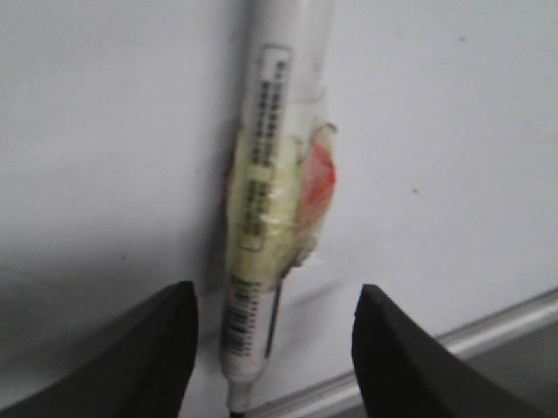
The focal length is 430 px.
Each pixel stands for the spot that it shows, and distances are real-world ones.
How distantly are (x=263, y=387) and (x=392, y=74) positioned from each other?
117mm

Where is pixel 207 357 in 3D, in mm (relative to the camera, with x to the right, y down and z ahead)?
(-24, 54, 142)

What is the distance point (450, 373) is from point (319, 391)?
106 millimetres

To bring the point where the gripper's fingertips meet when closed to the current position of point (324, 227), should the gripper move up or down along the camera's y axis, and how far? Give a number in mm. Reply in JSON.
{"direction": "up", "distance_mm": 22}

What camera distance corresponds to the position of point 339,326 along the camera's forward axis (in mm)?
155

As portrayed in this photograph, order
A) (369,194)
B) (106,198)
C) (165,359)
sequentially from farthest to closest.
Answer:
(369,194) > (106,198) > (165,359)

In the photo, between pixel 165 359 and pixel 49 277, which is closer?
pixel 165 359

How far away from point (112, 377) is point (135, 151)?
0.052 m

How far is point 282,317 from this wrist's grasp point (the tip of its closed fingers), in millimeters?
29

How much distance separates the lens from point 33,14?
0.277ft

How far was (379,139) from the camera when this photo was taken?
4.87 inches

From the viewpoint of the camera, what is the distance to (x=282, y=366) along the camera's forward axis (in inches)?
6.13

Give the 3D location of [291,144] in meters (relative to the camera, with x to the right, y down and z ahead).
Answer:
(0.003, -0.010, 0.091)

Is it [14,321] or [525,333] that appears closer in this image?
[14,321]

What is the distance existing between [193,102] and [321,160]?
0.035 m

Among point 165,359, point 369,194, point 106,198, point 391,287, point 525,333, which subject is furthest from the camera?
point 525,333

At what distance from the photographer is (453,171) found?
139 millimetres

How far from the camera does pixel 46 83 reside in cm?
9.1

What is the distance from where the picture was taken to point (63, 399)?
63mm

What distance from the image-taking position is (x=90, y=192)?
10.4 centimetres

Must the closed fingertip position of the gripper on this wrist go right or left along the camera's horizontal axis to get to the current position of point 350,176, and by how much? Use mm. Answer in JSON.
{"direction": "right", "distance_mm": 21}

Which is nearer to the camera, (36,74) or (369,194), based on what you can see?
(36,74)

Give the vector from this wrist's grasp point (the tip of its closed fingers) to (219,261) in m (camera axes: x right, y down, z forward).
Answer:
(-0.017, -0.013, 0.009)

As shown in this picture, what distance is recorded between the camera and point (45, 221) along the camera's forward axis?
4.10 inches

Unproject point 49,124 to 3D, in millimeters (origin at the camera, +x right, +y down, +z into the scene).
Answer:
(-50, -15, 94)

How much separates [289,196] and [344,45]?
4.2 centimetres

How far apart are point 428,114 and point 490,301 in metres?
0.097
